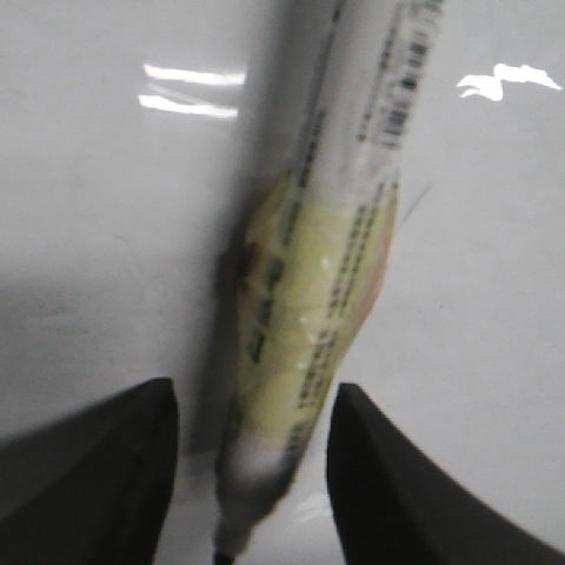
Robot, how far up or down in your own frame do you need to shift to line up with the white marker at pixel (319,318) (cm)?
up: 3 centimetres
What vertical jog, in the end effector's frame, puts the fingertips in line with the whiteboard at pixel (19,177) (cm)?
up: 5 centimetres
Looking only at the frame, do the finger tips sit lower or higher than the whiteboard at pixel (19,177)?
lower
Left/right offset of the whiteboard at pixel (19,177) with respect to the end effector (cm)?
left: 4 centimetres
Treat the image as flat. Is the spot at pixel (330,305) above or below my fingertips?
above
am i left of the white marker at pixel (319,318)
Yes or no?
yes
